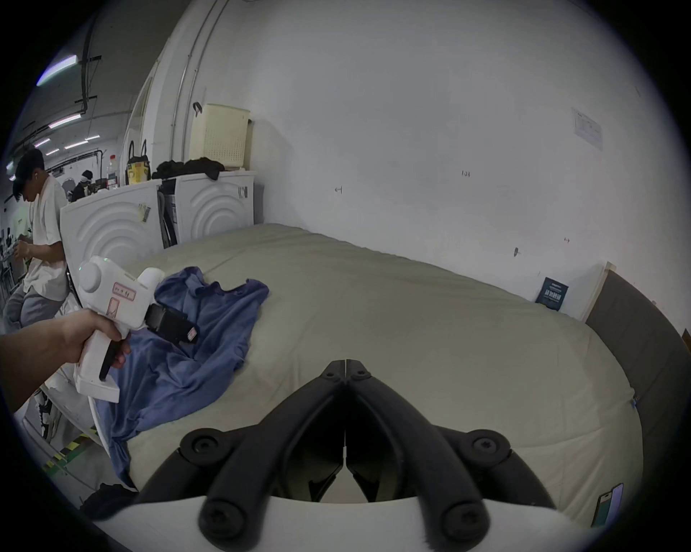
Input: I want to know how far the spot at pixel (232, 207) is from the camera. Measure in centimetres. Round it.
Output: 109 cm
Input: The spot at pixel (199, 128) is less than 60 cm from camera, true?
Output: No
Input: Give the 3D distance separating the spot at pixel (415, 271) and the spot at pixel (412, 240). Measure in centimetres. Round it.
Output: 26 cm
